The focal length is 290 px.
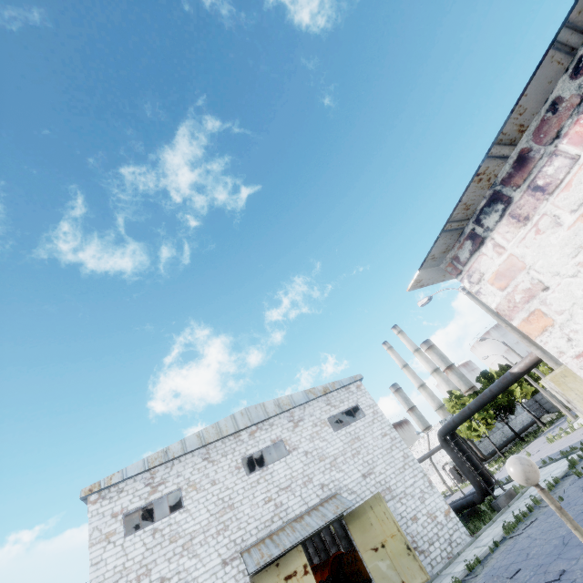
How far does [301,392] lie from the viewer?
21.6 m

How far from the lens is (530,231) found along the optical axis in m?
2.01

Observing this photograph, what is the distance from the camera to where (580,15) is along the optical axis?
1495mm

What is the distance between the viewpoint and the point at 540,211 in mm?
1941

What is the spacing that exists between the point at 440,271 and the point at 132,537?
19.5 meters

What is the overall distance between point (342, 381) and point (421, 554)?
10575 millimetres

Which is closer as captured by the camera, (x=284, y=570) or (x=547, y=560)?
(x=547, y=560)

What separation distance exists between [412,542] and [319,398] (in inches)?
370

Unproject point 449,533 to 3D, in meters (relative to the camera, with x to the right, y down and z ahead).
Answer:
(9.17, 14.04, 16.92)

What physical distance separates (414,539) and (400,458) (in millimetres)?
4204

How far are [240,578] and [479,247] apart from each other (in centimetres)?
1888

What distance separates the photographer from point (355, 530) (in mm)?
15992

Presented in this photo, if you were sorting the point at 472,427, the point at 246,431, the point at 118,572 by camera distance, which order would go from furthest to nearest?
the point at 472,427
the point at 246,431
the point at 118,572

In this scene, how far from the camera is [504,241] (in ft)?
7.11

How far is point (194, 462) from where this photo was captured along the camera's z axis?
56.9ft

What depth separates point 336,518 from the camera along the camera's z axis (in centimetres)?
1650

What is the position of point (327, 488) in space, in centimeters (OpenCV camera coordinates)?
(216, 1186, 1753)

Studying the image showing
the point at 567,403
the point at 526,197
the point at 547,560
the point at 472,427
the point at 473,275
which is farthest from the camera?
the point at 472,427

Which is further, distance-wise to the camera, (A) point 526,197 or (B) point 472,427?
(B) point 472,427

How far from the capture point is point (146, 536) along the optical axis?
575 inches

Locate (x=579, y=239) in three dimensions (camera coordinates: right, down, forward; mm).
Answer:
(1778, -323, 1798)

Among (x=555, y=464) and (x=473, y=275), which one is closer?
(x=473, y=275)

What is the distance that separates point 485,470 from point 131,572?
21827 millimetres
